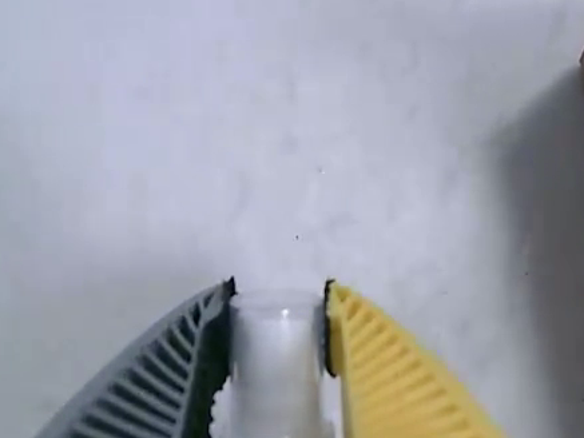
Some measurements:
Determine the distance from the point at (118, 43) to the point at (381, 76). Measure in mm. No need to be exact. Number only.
100
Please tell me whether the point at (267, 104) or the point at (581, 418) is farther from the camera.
point at (267, 104)
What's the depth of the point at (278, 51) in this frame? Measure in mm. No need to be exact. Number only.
209
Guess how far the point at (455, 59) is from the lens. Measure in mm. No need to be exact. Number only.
193
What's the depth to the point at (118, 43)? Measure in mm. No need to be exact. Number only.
225
